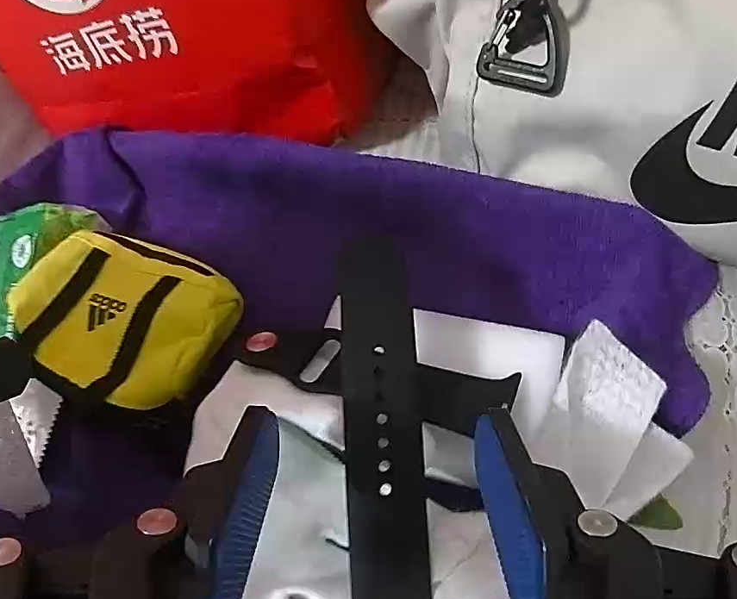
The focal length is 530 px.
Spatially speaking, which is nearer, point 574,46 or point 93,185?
point 574,46

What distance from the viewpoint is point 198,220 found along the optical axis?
0.26 m

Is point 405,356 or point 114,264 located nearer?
point 405,356

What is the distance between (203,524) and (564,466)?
0.09m

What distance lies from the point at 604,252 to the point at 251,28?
0.17 m

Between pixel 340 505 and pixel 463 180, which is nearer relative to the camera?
pixel 340 505

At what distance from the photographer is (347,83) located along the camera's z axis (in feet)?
0.79

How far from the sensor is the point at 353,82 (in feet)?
0.80

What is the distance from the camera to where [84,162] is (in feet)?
0.89

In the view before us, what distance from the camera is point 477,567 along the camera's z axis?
0.409ft

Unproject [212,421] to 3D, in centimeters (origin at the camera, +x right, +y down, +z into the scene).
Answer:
(-5.0, 3.9, 16.3)

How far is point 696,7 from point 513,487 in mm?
156

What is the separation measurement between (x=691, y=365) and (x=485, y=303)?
81 mm

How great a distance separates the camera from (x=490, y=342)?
6.32 inches

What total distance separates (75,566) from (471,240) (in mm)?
174

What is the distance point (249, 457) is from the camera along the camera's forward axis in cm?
9.4

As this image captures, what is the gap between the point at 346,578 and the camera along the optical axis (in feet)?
0.45

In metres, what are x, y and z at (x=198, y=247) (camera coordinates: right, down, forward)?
(-0.083, -0.025, 0.250)

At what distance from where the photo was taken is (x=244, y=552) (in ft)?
0.26

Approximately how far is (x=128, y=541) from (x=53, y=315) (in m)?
0.17

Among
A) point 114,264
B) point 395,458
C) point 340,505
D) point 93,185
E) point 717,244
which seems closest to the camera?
point 395,458

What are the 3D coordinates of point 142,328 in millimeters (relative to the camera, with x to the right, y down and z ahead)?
(-88, 12, 194)

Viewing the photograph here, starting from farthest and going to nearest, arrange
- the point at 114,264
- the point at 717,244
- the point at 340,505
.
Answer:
the point at 114,264
the point at 717,244
the point at 340,505
